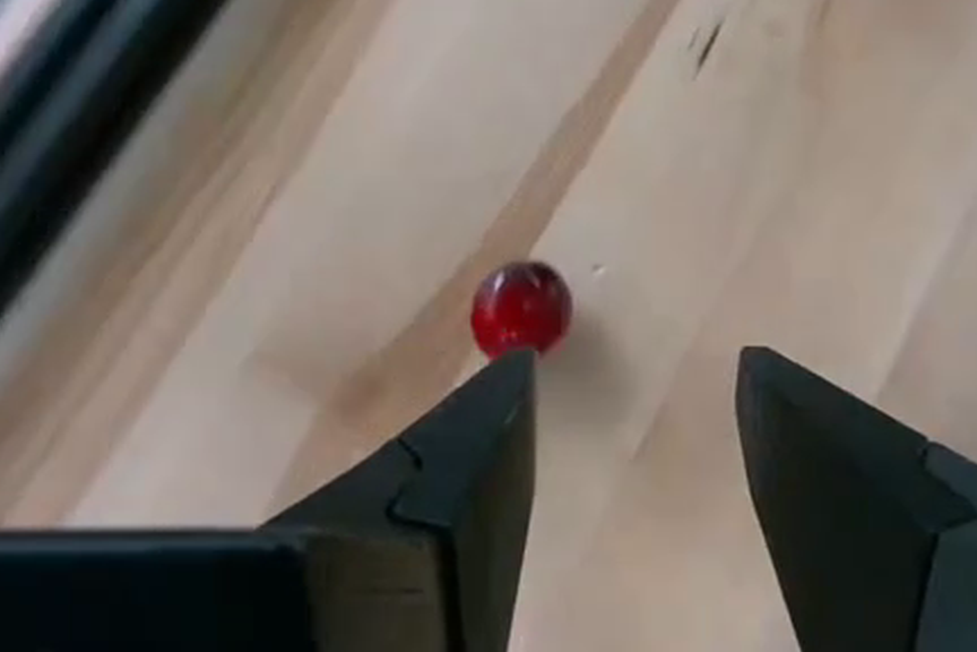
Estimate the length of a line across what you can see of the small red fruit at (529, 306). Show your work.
Real size ~ 2.2 cm
Endpoints: (471, 315), (570, 301)
Apparent size = sqrt((570 - 471)**2 + (315 - 301)**2) = 100 px
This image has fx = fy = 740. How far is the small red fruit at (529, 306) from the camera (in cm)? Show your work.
Distance = focal length * real size / apparent size = 740 * 2.2 / 100 = 16.3 cm
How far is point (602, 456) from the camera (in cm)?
17.2
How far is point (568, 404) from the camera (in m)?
0.17
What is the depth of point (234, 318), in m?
0.17
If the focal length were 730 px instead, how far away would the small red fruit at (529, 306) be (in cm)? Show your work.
Distance = focal length * real size / apparent size = 730 * 2.2 / 100 = 16.1 cm
